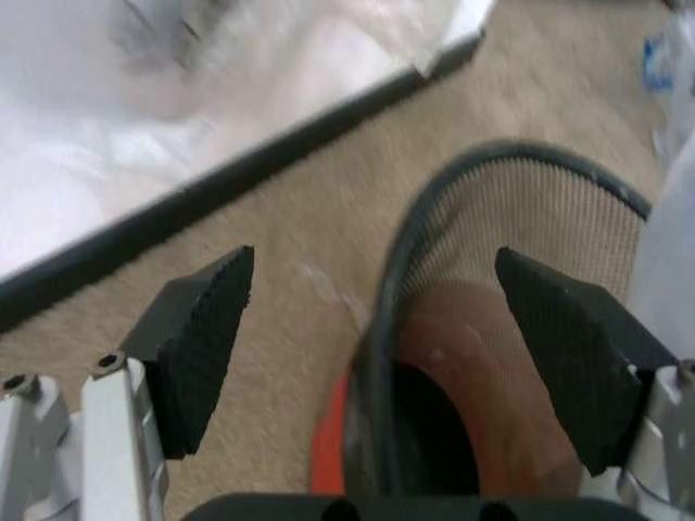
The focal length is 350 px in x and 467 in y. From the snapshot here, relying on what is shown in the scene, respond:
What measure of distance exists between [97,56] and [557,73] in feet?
2.896

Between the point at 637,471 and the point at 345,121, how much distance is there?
1.536 feet

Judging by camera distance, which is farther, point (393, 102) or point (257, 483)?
point (393, 102)

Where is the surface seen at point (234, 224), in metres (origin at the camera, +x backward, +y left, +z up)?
(-0.433, 0.137, 0.035)

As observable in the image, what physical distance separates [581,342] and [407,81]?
0.527 metres

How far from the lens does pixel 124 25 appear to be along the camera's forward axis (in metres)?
0.156

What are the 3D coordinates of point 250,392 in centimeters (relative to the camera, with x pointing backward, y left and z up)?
(-37.8, 10.2, -10.5)

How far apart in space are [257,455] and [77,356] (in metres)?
0.190

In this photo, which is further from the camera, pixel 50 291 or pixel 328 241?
pixel 328 241

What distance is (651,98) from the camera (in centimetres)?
85.2

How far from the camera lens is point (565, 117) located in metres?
0.727

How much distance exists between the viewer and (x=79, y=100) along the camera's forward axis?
0.164 metres

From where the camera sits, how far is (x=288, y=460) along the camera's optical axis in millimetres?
367

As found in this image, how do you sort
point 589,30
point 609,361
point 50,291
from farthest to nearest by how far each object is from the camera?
1. point 589,30
2. point 50,291
3. point 609,361

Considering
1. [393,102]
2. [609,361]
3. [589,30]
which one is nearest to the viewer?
[609,361]

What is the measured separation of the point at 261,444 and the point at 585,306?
0.338m

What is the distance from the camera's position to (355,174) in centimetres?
51.1

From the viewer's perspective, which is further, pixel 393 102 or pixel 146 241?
pixel 393 102

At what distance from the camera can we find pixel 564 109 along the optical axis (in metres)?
0.737

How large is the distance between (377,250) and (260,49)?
0.924 ft

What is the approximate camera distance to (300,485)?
1.191ft

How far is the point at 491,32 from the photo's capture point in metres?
0.752

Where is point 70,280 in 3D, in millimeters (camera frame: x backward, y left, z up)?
(-341, 269, -14)
